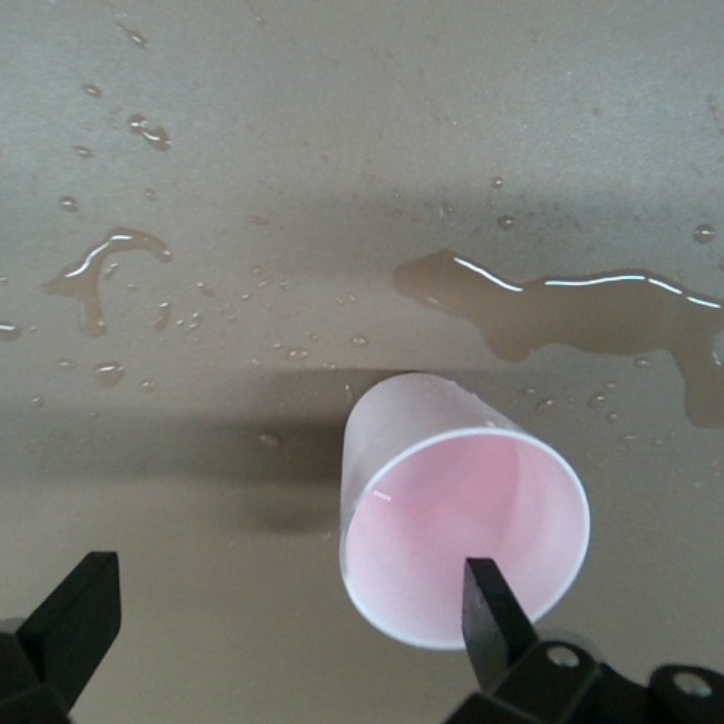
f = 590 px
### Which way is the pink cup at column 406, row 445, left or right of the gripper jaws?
Right for the pink cup at column 406, row 445.

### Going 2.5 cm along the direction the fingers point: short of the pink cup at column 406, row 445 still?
No.

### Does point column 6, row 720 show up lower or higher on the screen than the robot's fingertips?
Point column 6, row 720 is lower in the 2D image.

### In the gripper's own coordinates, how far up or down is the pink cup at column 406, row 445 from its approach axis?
Move the gripper 3.9 cm up.

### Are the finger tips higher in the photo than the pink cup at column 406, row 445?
No.

